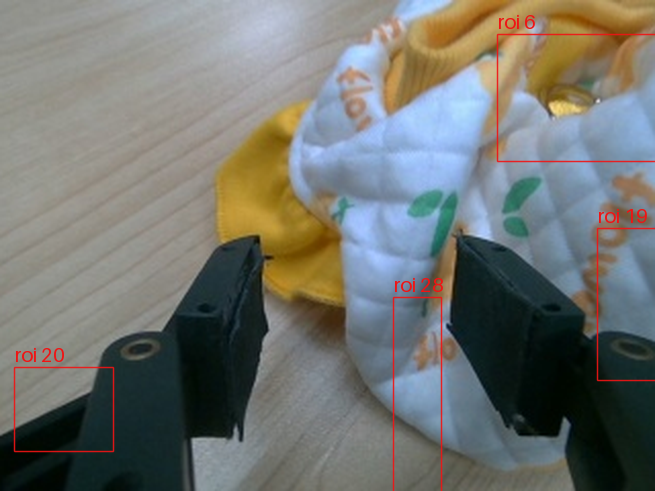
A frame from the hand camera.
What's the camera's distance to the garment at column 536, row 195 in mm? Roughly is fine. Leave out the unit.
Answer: 101
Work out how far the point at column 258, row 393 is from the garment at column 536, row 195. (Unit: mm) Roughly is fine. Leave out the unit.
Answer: 90
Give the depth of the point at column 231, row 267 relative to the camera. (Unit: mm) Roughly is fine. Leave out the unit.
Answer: 85
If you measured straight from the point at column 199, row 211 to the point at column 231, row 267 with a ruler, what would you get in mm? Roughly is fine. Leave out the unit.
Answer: 76
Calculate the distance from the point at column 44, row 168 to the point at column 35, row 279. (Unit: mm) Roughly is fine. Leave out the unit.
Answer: 46
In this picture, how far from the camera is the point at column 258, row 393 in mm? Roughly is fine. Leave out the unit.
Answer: 127
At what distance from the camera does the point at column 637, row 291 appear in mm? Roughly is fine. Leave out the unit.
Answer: 82
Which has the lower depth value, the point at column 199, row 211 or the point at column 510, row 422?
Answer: point at column 510, row 422
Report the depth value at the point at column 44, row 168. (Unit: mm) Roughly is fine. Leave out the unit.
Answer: 162
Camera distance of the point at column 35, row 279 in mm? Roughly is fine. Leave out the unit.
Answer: 141
